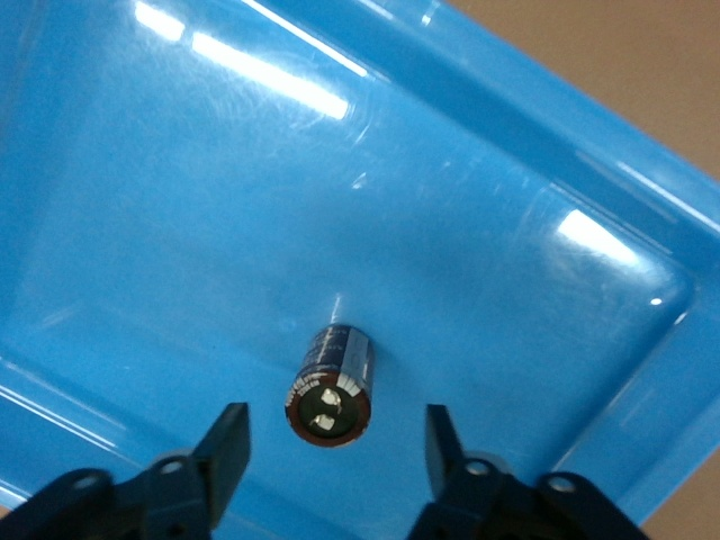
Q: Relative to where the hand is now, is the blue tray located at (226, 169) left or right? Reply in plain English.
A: From the hand's current position, the blue tray located at (226, 169) is to the left.
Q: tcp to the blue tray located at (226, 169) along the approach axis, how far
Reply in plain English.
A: The approach-axis offset between the TCP and the blue tray located at (226, 169) is 1.9 centimetres.
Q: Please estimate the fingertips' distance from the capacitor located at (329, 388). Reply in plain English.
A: The distance from the fingertips to the capacitor located at (329, 388) is 3.1 centimetres.
